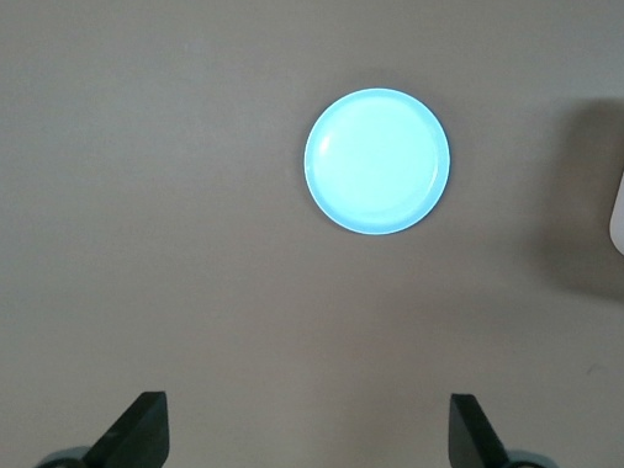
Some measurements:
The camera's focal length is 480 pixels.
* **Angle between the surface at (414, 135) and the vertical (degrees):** 83
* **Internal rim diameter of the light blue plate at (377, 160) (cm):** 17
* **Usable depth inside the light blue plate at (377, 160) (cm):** 1
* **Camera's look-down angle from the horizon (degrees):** 81
